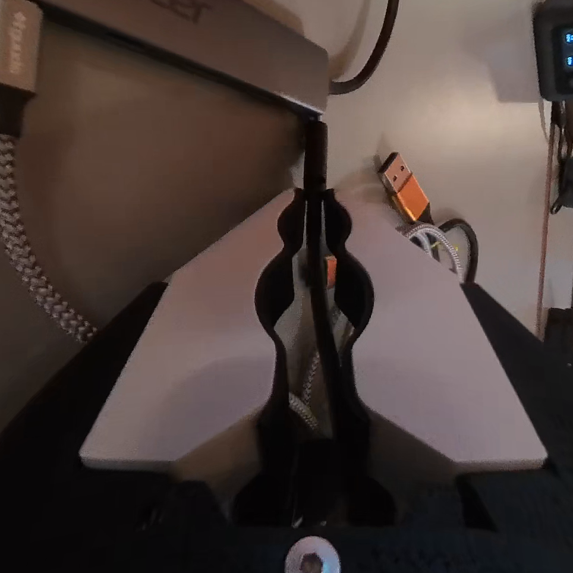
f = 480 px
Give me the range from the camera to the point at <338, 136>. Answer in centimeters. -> It's about 16.7 centimeters away.
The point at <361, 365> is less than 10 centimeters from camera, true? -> Yes
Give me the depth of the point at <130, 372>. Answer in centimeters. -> It's roughly 8.1 centimeters from the lens.
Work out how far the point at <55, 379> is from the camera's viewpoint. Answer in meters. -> Approximately 0.081 meters.
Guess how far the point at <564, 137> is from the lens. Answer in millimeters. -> I'd say 453 millimeters.
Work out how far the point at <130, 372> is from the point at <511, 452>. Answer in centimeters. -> I get 5.8 centimeters.
